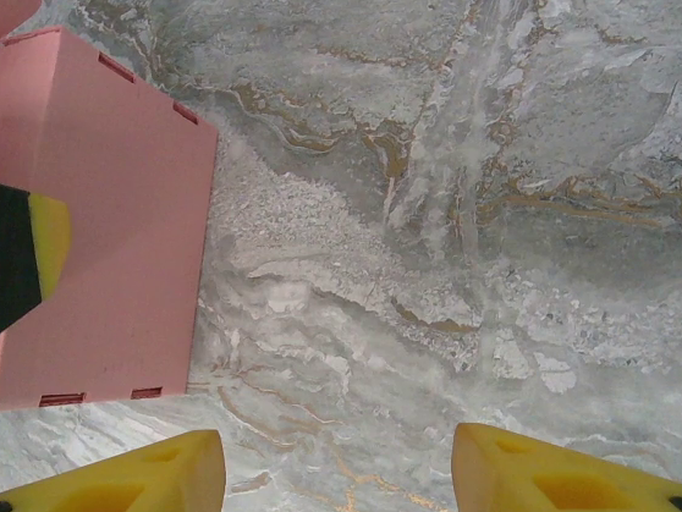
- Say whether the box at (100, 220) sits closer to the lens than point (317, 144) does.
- yep
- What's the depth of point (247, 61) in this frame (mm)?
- 280 mm
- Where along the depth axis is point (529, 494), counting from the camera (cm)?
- 6.4 cm
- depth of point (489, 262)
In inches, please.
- 7.9 in
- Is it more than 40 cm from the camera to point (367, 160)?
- nope
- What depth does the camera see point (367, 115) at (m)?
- 0.238 m
